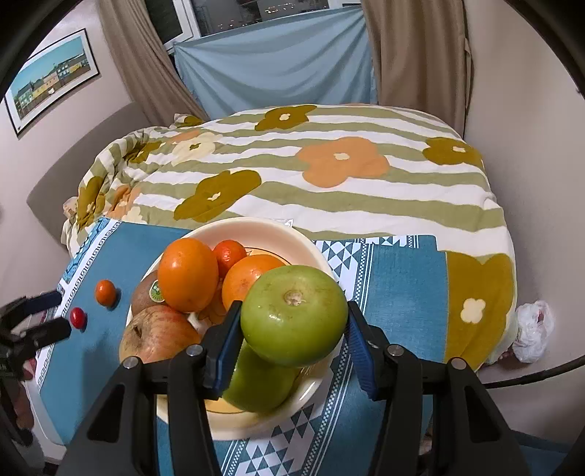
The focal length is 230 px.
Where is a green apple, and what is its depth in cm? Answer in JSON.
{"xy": [295, 308], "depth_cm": 9.3}
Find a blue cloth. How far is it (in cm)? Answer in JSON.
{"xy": [269, 62], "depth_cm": 100.3}
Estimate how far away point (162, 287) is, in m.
0.151
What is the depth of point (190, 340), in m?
0.136
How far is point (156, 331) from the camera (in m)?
0.122
